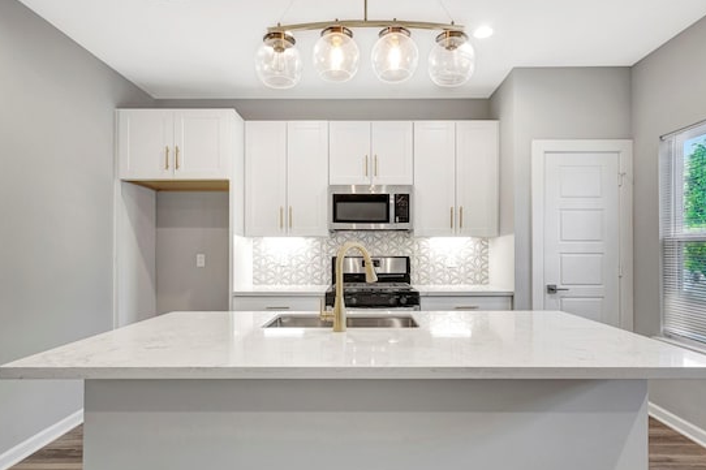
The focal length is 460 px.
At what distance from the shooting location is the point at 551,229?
360 centimetres

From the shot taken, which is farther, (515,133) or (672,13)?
(515,133)

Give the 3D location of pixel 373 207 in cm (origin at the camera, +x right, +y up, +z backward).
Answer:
(18, 24, -400)

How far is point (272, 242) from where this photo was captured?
4.37 m

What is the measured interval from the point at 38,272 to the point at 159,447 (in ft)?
6.13

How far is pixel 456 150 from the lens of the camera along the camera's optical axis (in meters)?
4.02

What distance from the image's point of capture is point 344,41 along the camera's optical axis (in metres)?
1.74

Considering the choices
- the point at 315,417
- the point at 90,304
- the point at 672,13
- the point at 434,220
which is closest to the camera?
the point at 315,417

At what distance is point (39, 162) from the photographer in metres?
2.91

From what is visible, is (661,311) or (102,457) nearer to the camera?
(102,457)

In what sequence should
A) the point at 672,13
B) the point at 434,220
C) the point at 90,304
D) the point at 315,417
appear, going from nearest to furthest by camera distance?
the point at 315,417
the point at 672,13
the point at 90,304
the point at 434,220

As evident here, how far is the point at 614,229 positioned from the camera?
356cm

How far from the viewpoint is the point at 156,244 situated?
4.40 metres

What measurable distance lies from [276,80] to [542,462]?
1.74 metres

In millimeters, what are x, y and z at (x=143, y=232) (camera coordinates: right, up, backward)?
(-1870, 23, -4164)

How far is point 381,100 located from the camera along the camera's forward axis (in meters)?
4.40

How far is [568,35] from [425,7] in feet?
3.60

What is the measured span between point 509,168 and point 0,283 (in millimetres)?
3527

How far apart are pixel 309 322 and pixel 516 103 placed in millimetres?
2526

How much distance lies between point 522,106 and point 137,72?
10.3 feet

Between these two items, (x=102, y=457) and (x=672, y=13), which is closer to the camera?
(x=102, y=457)

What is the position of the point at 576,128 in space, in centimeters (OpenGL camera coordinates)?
(179, 85, -360)

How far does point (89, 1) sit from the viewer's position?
2.72m
